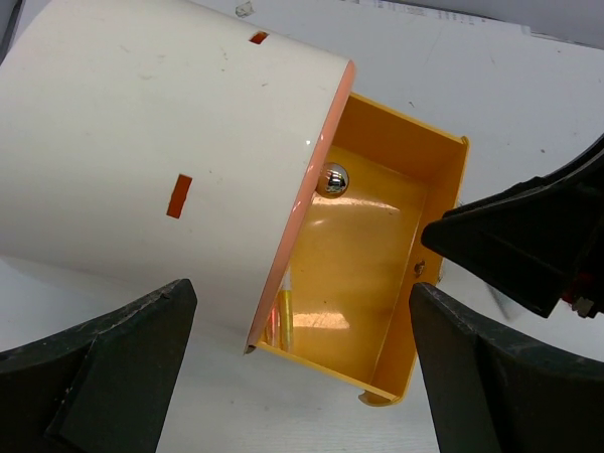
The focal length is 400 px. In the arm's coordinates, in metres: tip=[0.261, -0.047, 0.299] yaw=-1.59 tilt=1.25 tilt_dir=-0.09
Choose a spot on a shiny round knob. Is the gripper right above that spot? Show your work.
Shiny round knob: at (334, 178)
Spot straight below the gripper: (252, 355)
Offset right in the picture ≈ 0.032 m
Offset up in the picture ≈ 0.090 m
Picture right, in the arm's axes = (cos(yaw), sin(yaw)) = (cos(-1.59), sin(-1.59)) = (-0.019, -1.000)
Picture up, in the arm's axes = (-sin(yaw), cos(yaw)) = (1.000, -0.019)
Move = offset right × picture right + offset up × picture up = 0.032 × (-0.019, -1.000) + 0.090 × (1.000, -0.019) = (0.089, -0.034) m
Target = tip + move = (0.261, -0.047) + (0.089, -0.034) = (0.350, -0.081) m
Distance to move = √(0.089² + (-0.034)²) = 0.095 m
Lined up (within 0.02 m)? 0.095 ≥ 0.02, so no
